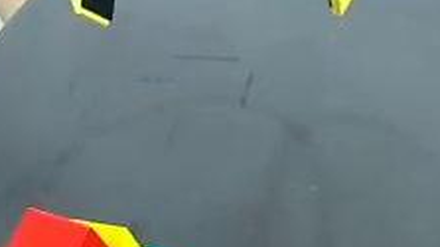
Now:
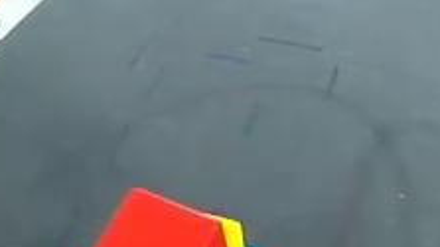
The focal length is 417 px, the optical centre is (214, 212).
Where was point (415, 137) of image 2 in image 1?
[334, 128]
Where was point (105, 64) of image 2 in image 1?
[45, 97]
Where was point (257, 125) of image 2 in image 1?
[181, 137]
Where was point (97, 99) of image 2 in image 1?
[39, 131]
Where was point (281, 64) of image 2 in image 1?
[203, 76]
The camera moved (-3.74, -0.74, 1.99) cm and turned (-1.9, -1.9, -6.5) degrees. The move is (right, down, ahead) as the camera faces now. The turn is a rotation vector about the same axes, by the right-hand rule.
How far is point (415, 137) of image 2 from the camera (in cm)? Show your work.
Match in image 1: (334, 128)
Lens distortion: too large to triangulate
Estimated depth ~ 26.8 cm
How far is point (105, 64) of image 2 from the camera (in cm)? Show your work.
Match in image 1: (45, 97)
Lens distortion: too large to triangulate
Estimated depth ~ 33.8 cm
